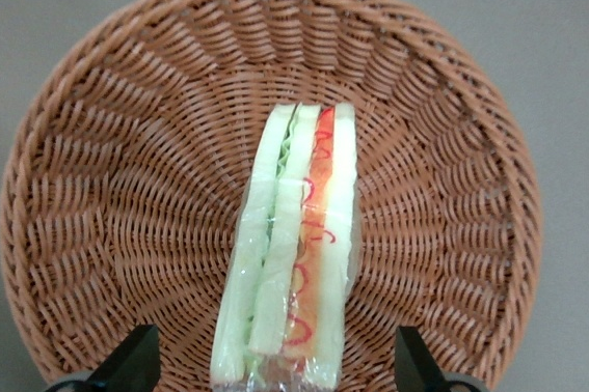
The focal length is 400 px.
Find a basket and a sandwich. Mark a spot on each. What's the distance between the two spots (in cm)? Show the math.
Basket: at (111, 188), depth ≈ 25.9 cm
Sandwich: at (292, 250), depth ≈ 16.8 cm
Offset across the image ≈ 12.4 cm
Depth offset = 25.9 - 16.8 = 9.1 cm
Total distance = √(offset across the image² + depth offset²) = √(12.4² + 9.1²) = 15.4 cm
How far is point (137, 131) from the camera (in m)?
0.25
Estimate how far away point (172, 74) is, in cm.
23.7
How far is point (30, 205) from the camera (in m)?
0.22
